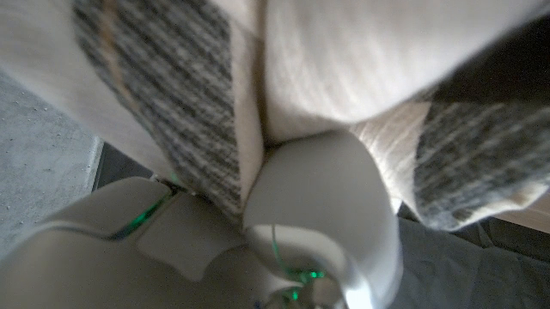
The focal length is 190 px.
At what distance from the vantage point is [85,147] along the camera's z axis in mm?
542

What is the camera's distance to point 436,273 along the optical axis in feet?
1.860

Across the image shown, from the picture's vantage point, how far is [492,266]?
554 mm

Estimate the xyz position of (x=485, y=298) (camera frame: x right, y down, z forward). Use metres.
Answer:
(0.621, 0.372, 0.552)

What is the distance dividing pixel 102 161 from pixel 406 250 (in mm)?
963

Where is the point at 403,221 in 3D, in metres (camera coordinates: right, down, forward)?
(0.403, 0.177, 0.581)

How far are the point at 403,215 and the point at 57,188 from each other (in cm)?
97.1

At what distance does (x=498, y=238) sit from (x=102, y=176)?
1.195 metres

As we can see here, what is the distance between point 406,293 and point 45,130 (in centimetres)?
103.6

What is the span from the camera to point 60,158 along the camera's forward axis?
48.9 cm

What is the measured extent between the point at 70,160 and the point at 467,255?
45.26 inches

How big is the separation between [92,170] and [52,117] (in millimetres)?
184

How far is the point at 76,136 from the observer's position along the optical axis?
0.513 metres

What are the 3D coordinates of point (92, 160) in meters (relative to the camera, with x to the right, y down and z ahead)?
(-0.540, 0.005, 0.574)

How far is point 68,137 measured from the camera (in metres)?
0.493

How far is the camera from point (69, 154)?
0.506m

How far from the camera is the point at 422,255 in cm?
57.3

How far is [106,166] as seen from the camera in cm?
58.8
